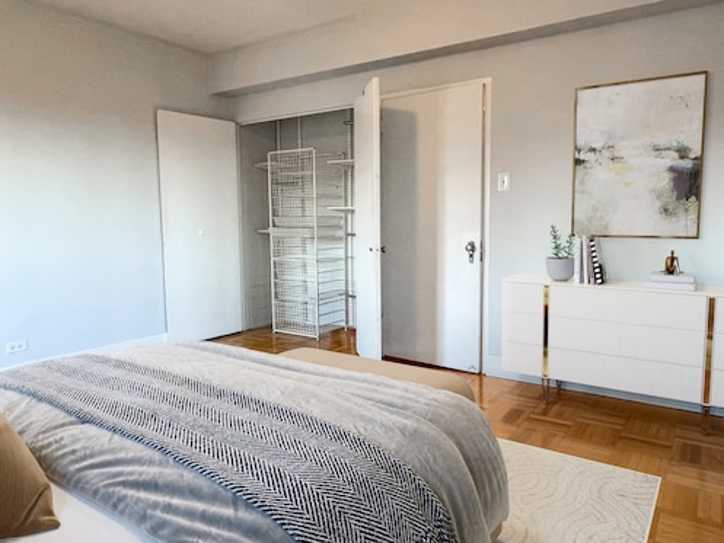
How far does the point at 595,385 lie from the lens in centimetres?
272

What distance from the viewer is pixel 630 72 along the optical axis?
8.89 ft

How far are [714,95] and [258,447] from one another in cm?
287

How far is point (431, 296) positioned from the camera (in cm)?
361

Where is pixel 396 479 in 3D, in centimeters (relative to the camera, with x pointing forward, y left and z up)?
(106, -8, -45)

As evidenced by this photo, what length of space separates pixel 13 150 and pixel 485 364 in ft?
11.5

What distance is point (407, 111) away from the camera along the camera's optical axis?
11.6 feet

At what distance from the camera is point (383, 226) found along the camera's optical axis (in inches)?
149

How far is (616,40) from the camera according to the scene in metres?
2.73

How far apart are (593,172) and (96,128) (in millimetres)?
3504

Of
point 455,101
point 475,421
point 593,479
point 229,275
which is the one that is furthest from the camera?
point 229,275

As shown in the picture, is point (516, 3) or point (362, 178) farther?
point (362, 178)

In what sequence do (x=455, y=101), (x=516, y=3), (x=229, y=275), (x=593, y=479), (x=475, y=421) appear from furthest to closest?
(x=229, y=275) → (x=455, y=101) → (x=516, y=3) → (x=593, y=479) → (x=475, y=421)

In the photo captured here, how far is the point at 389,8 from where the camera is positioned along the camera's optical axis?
3.29 m

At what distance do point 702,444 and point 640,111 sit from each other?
179cm

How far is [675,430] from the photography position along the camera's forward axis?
8.22 feet

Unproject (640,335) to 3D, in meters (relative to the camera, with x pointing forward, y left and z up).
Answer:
(2.54, -1.47, -0.34)

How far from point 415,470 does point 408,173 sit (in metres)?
2.78

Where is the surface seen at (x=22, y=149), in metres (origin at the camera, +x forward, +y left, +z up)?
(3.23, 2.27, 0.82)

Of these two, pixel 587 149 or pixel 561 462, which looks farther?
pixel 587 149

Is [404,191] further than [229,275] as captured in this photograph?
No

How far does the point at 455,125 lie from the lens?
3.35 meters

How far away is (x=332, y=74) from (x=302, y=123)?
3.87ft
